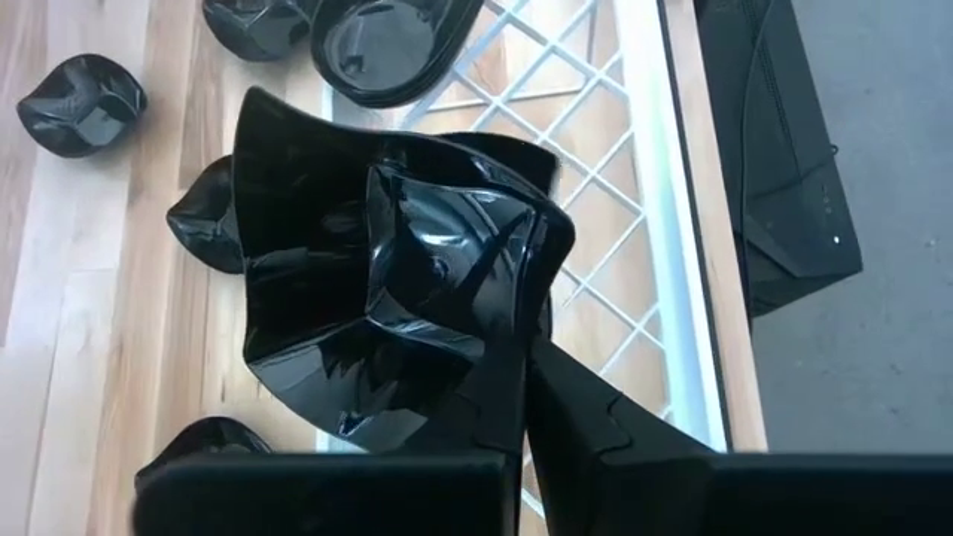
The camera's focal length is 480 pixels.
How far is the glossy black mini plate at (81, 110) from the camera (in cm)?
37.3
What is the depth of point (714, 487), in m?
0.036
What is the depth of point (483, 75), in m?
0.381
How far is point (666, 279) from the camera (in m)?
0.178
